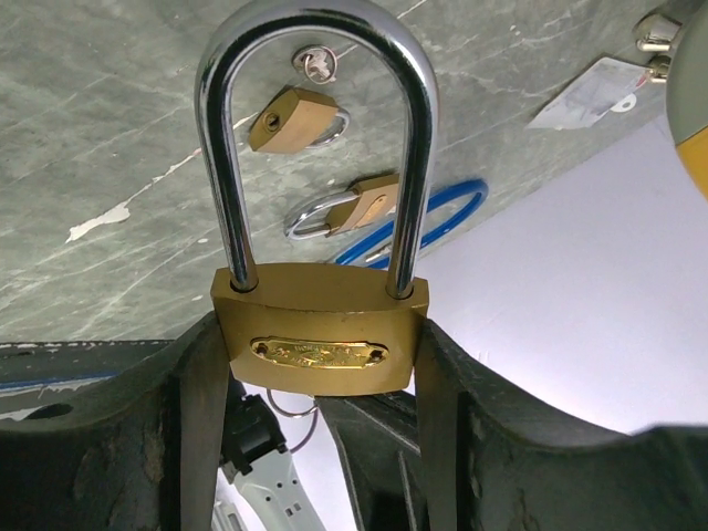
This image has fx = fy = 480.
[request] So how far away from us is the spot at x=260, y=466 in this picture, in cm?
[reply] ~53.3 cm
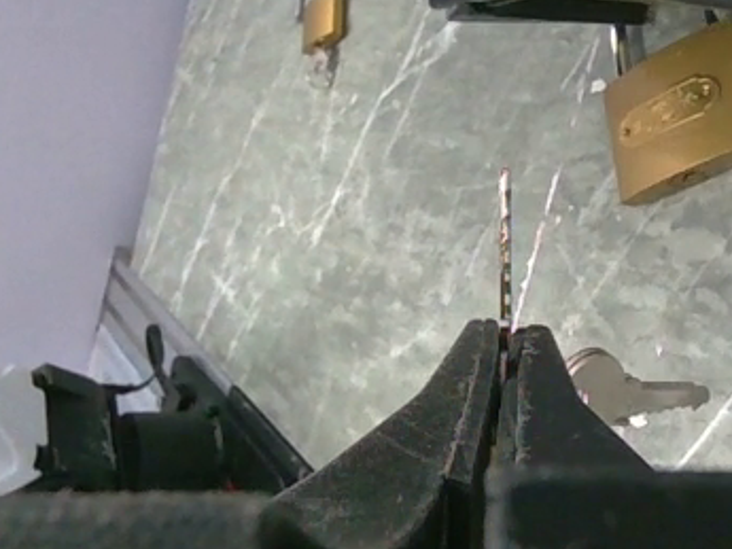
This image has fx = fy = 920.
[request] So how far away from us is the spot at x=200, y=255 in this picture, in cm?
[reply] ~73.3 cm
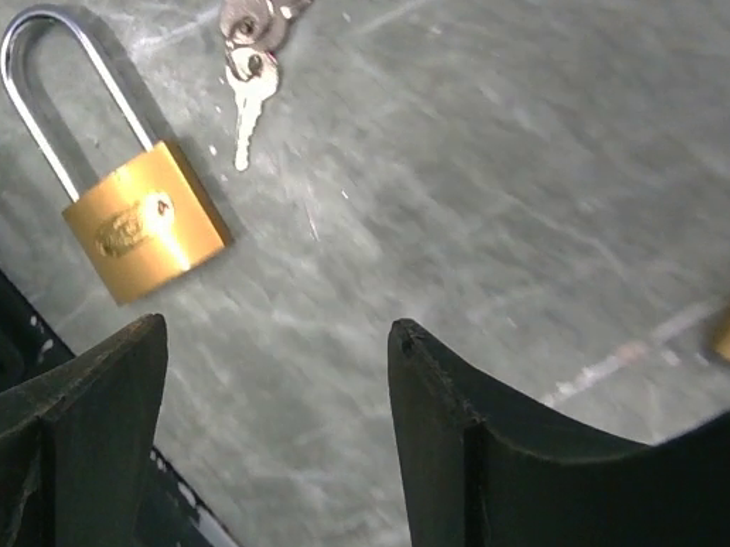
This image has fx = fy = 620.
[request] So how far away from us is the spot at x=321, y=298 in this picture, in cm?
[reply] ~23.5 cm
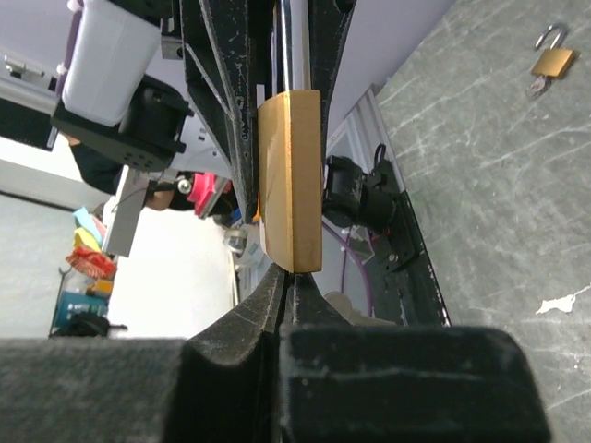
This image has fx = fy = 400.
[request] So how far away from us is the spot at x=174, y=301 in this picture, in cm?
[reply] ~280.6 cm
